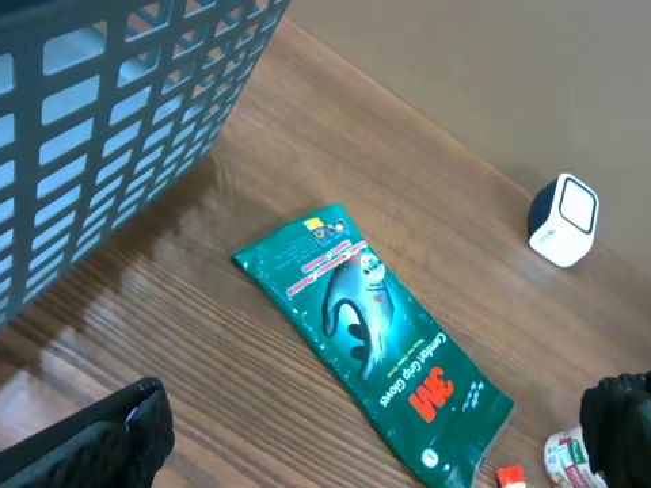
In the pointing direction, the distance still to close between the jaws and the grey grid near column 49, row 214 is 14.0 cm.
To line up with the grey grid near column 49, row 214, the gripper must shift left.
